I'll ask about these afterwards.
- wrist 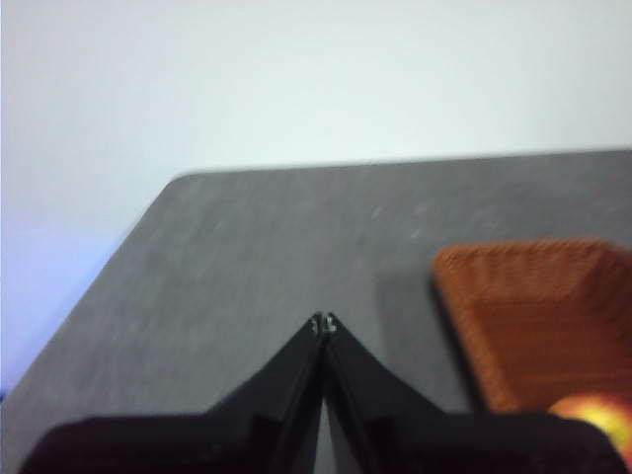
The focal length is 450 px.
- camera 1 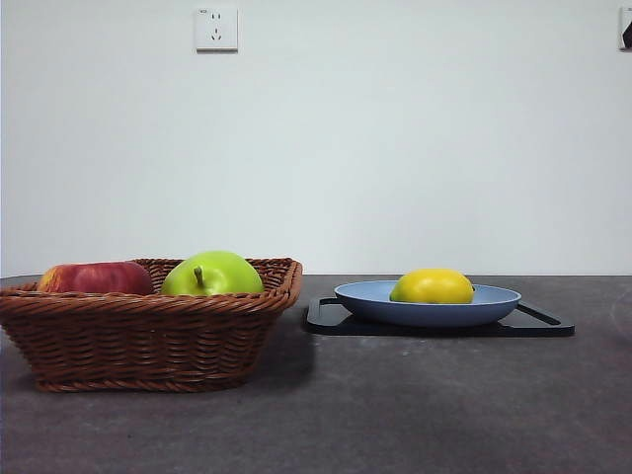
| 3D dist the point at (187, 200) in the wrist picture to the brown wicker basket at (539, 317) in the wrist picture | 55.5 cm |
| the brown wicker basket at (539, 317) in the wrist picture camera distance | 44.7 cm |
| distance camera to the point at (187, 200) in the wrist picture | 75.1 cm |
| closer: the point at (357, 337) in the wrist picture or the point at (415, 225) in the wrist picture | the point at (357, 337) in the wrist picture |
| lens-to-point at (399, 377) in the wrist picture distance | 40.8 cm |
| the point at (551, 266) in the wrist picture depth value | 47.2 cm |
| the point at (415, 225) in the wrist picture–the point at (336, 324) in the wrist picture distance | 52.0 cm |
